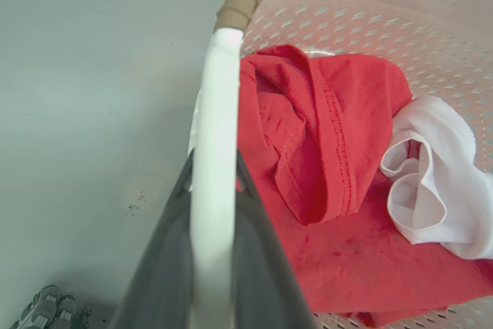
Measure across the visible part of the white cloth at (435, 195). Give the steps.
Physical span ~ 5.9 cm
Opposite edges: (394, 223), (478, 168)
Apparent span = sqrt((478 - 394)**2 + (223 - 168)**2) = 100 px
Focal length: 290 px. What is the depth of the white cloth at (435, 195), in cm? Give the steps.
Distance = focal length * physical span / apparent span = 290 * 5.9 / 100 = 17.1 cm
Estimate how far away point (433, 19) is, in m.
0.174
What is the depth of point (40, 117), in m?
0.333
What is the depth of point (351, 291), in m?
0.174
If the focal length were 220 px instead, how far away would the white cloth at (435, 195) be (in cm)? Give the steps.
Distance = focal length * physical span / apparent span = 220 * 5.9 / 100 = 13.0 cm
